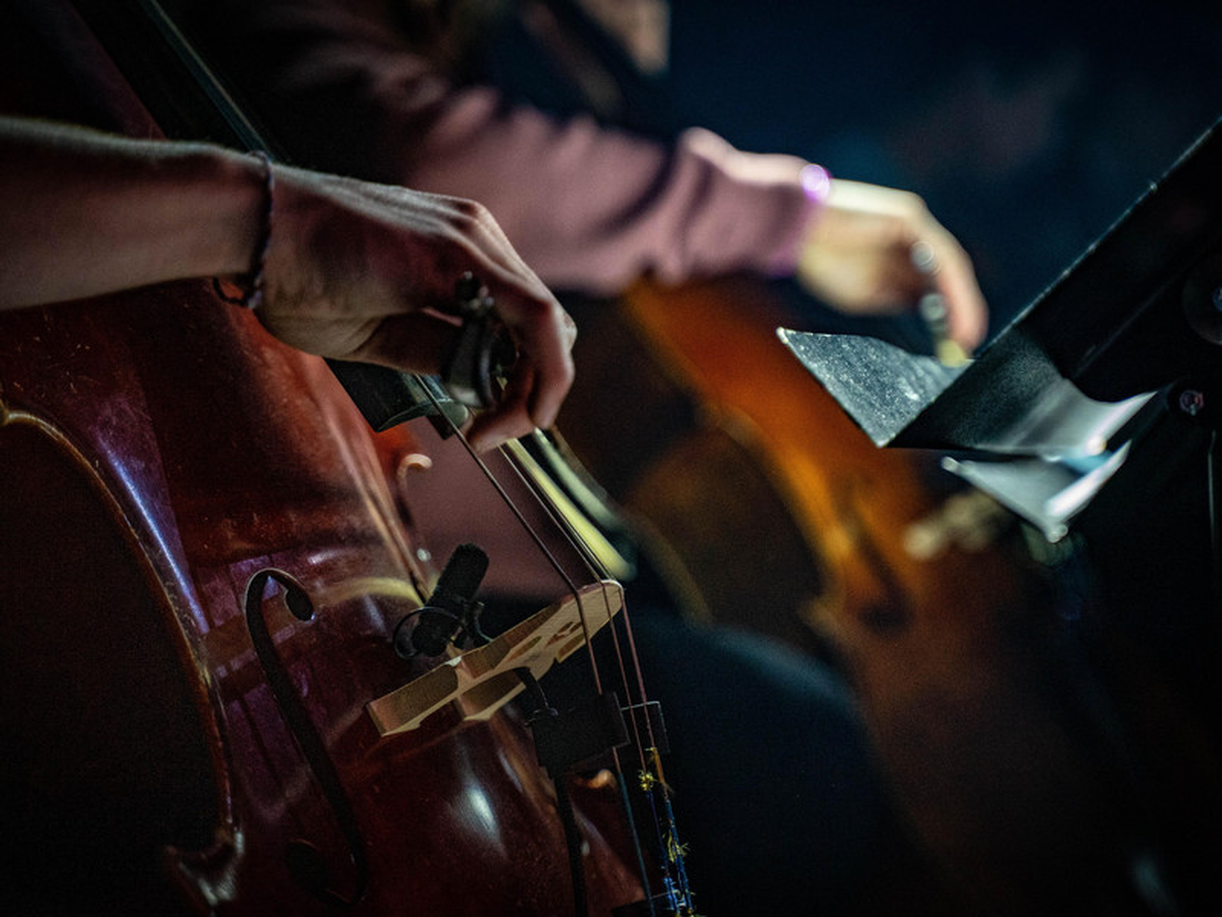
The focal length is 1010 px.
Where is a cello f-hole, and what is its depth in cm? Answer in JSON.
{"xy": [309, 749], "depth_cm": 39.5}
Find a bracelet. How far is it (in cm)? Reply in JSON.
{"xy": [261, 249], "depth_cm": 37.9}
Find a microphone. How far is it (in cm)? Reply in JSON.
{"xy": [449, 601], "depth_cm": 43.4}
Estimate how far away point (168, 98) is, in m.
0.497
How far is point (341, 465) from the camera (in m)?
0.485
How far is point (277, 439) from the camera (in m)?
0.465
